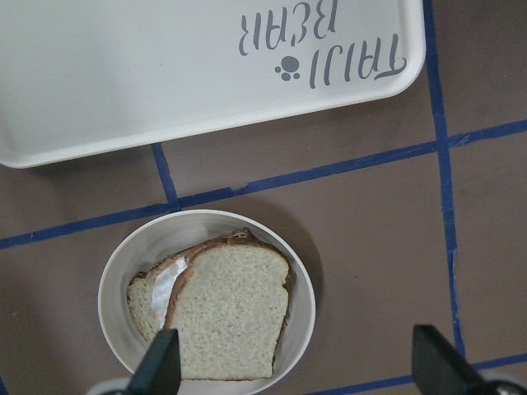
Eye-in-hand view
the bread at x=229, y=299 distance from fingertips (inches):
7
wrist-cam end effector alignment to the plate at x=167, y=234 (inches; positive means right and up):
(-4, 0)
the plate at x=167, y=234 depth along approach from the fingertips (inches):
8
